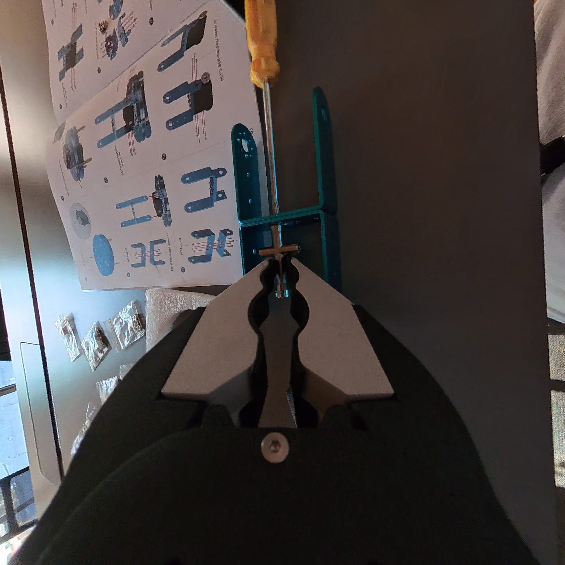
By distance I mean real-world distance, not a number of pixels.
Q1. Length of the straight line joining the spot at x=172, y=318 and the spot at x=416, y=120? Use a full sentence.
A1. A string stretched from the spot at x=172, y=318 to the spot at x=416, y=120 would measure 22.3 centimetres.

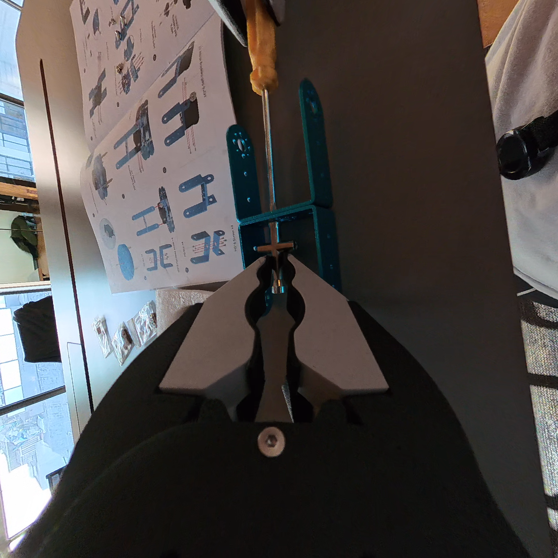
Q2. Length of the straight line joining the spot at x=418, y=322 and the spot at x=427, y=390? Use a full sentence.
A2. A string stretched from the spot at x=418, y=322 to the spot at x=427, y=390 would measure 6.7 centimetres.

